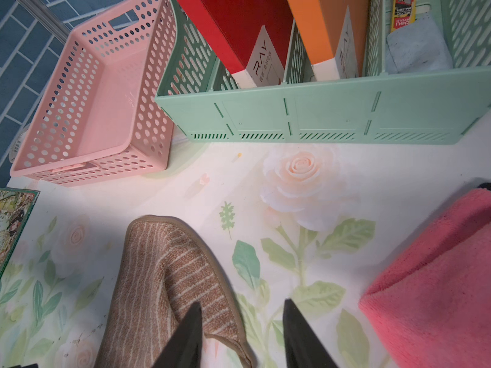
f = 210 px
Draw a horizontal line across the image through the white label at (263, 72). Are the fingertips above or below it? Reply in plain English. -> The fingertips appear below the white label at (263, 72) in the image.
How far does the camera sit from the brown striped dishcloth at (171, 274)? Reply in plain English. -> Depth: 0.271 metres.
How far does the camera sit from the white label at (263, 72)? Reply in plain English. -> Depth: 0.229 metres.
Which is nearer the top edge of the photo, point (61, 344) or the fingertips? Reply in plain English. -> The fingertips are nearer the top of the photo than point (61, 344).
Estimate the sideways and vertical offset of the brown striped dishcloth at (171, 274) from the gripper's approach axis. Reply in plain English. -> Move the gripper 0.086 metres left and 0.125 metres down.
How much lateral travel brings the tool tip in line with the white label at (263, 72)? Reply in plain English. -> About 0.028 metres right, I think.
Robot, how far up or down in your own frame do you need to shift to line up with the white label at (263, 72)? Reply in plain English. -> 0.095 metres up.
